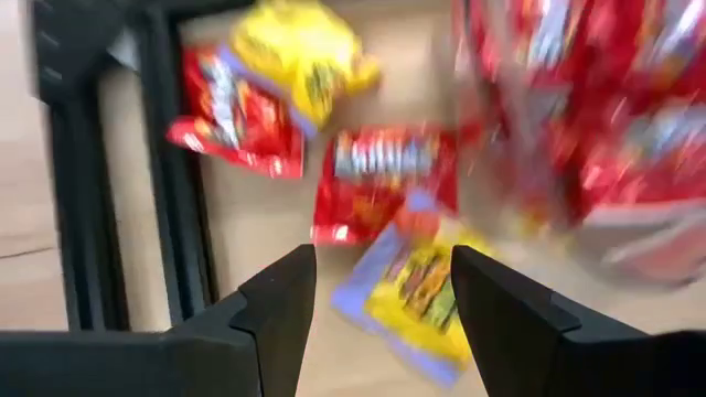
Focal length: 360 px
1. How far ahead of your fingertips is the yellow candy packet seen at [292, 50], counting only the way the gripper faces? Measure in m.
The yellow candy packet seen at [292, 50] is 0.104 metres ahead.
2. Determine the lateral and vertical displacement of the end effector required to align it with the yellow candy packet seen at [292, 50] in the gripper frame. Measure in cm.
To center the yellow candy packet seen at [292, 50] on the tool axis, the gripper moves 4.3 centimetres to the left and 6.6 centimetres up.
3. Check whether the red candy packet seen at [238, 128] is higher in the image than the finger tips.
Yes.
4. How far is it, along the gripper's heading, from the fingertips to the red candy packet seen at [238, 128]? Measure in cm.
The red candy packet seen at [238, 128] is 10.1 centimetres ahead.
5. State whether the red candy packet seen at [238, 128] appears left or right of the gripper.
Confirmed: left.
